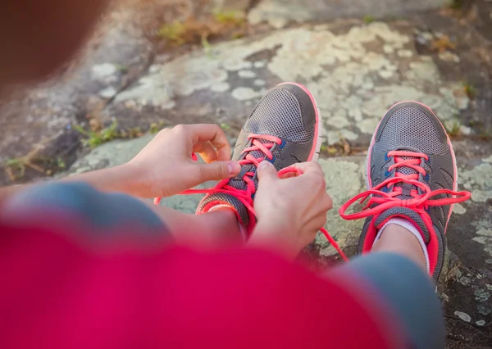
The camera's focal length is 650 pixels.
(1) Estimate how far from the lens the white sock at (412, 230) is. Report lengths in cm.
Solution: That's 80.7cm.
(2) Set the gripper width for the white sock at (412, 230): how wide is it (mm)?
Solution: Something like 75mm.
